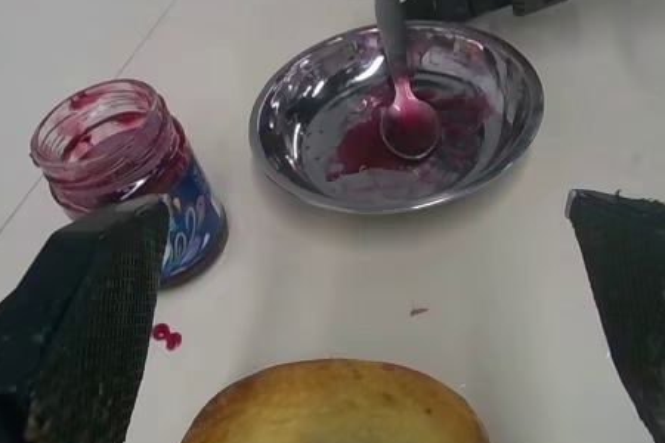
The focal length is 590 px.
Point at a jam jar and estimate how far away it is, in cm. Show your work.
Position in the image: (102, 127)
Edges: (72, 218), (192, 153)
Size in pixels = sqrt((192 - 72)**2 + (218 - 153)**2) = 136 px
Physical size ~ 5.1 cm
Depth = focal length * physical size / size in pixels = 590 * 5.1 / 136 = 22.1 cm
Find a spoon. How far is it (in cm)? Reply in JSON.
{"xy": [410, 129], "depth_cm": 29.2}
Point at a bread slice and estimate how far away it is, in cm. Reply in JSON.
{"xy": [318, 434], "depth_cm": 18.3}
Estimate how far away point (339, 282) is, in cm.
24.3
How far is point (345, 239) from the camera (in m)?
0.258
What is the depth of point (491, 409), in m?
0.194
